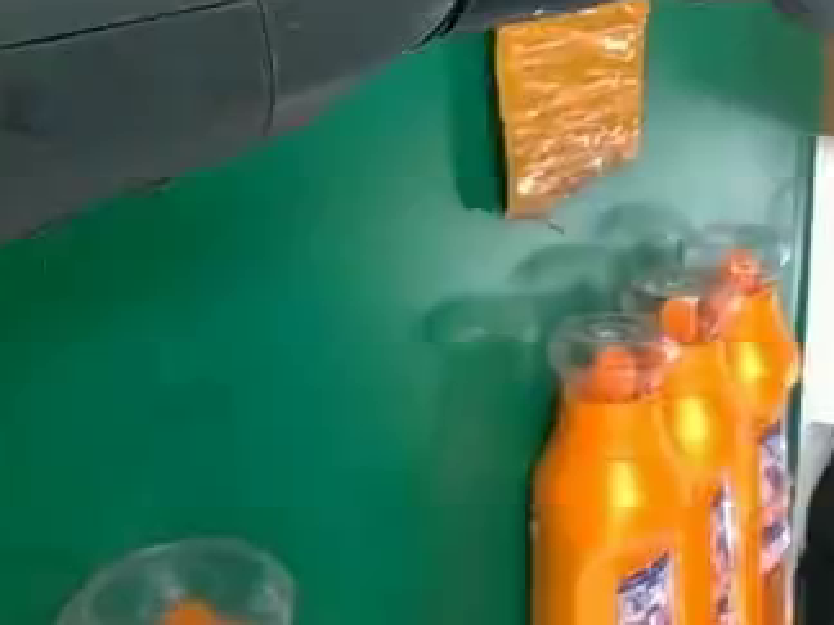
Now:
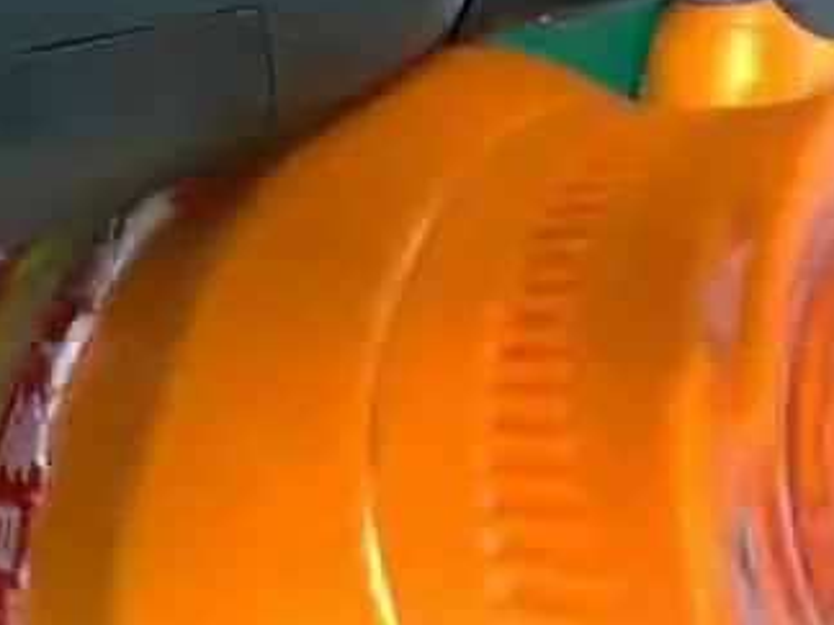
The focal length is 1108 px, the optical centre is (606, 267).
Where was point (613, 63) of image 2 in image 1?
[503, 513]
